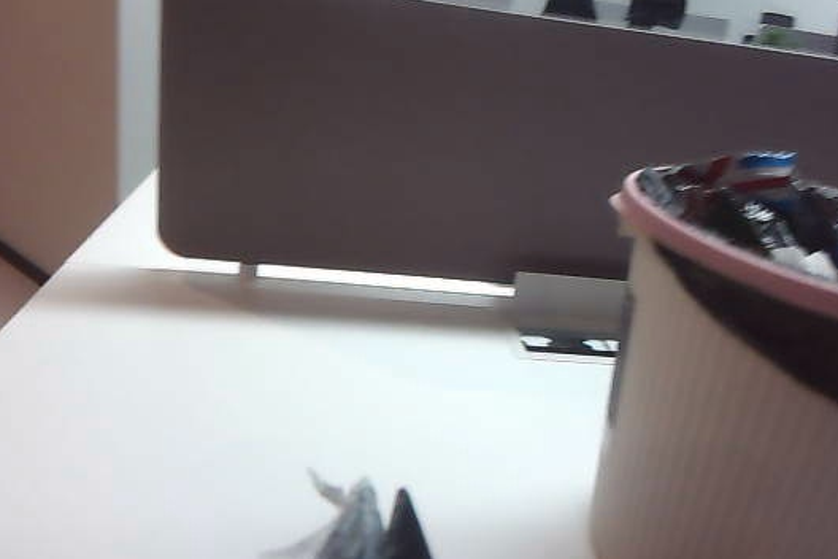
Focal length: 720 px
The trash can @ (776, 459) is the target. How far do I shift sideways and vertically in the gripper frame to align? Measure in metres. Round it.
right by 0.18 metres; down by 0.22 metres
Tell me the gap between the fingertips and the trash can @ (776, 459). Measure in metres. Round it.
about 0.36 metres
